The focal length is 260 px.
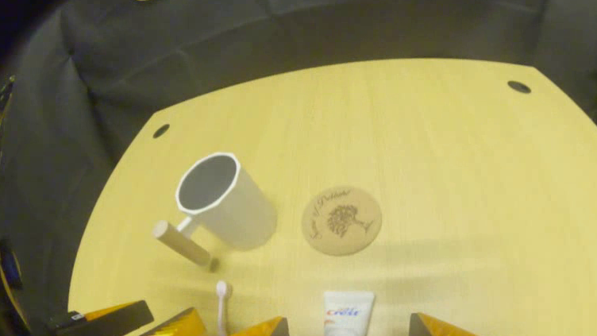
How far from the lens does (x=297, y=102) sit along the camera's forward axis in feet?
1.828

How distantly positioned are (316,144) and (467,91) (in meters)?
0.329

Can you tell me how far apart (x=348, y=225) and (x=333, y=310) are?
0.374 ft

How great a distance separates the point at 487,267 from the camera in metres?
0.197

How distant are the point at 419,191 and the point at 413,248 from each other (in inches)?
3.40

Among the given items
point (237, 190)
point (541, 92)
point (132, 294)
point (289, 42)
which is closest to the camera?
point (237, 190)

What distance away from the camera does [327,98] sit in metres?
0.530

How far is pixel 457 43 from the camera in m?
0.495

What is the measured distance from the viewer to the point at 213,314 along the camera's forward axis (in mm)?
256

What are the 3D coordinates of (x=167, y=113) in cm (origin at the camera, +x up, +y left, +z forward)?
(25.3, 48.3, 86.4)

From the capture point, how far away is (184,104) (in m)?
0.847

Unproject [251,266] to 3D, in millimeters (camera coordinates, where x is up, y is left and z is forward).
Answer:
(-130, 60, 291)

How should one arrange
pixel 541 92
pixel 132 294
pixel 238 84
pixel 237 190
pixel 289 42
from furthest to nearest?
pixel 238 84 → pixel 289 42 → pixel 541 92 → pixel 132 294 → pixel 237 190

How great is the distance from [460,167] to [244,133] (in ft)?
1.314

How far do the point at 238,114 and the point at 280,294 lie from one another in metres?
0.477

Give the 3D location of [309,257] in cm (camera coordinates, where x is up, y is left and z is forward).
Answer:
(-11.2, -1.1, 27.6)

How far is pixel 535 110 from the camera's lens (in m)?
0.339

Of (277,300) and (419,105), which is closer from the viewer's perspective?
(277,300)

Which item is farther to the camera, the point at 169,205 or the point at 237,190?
the point at 169,205

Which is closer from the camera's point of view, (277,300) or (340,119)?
(277,300)

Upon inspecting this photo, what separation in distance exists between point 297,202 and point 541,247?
1.024 ft

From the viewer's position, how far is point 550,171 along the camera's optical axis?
241 millimetres

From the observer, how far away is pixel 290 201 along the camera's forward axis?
0.349 metres
